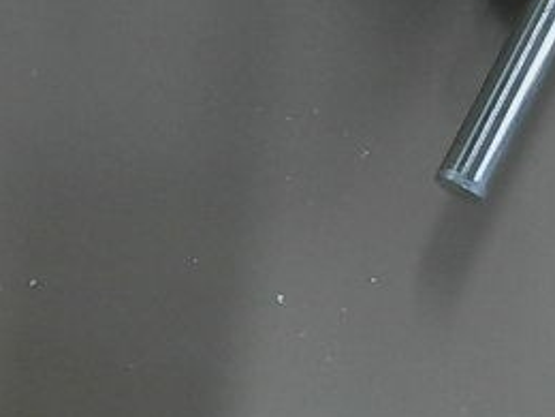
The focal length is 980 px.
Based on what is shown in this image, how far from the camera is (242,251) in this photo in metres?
0.390

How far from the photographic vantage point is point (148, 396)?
1.282 ft

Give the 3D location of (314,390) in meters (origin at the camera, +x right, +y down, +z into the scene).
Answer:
(0.015, 0.071, 0.387)

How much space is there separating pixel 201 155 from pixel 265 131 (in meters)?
0.027

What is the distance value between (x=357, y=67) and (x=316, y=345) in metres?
0.111

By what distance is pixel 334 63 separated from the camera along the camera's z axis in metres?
0.391

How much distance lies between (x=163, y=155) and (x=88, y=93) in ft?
0.127

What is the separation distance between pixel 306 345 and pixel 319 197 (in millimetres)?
58

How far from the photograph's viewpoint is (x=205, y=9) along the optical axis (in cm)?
39.5

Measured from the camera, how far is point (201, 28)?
39.5 centimetres

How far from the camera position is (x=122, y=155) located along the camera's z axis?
395 mm

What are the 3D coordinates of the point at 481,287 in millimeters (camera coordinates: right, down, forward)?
(80, 31, 384)

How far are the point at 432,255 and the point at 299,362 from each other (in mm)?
67

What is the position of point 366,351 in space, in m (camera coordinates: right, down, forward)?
(0.035, 0.056, 0.386)

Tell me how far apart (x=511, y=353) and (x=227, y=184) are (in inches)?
5.11

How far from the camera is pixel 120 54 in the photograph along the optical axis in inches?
15.61

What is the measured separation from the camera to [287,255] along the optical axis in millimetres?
389

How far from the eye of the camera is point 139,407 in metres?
0.391
